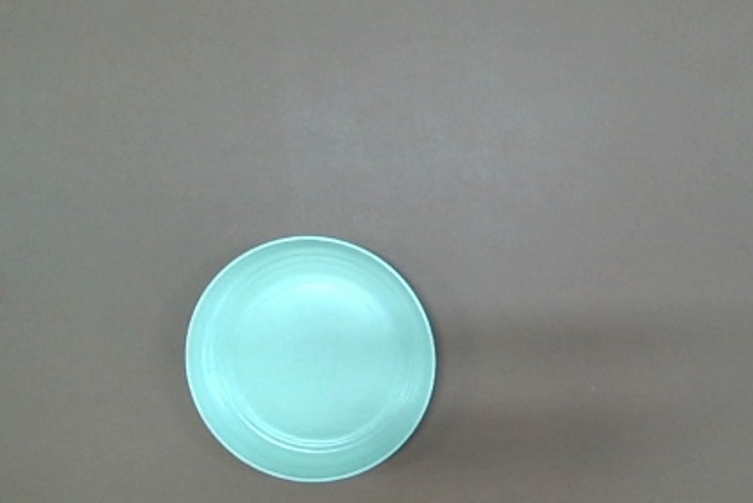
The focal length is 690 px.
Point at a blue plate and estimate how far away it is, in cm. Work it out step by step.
Pixel: (310, 351)
Edge pixels: (186, 358), (435, 358)
Size in pixels = 435 - 186 = 249 px
Actual size ≈ 19.9 cm
Distance = focal length · actual size / size in pixels = 690 · 19.9 / 249 = 55.1 cm
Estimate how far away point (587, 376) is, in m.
0.576
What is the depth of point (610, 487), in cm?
58.8
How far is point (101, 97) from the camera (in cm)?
54.8
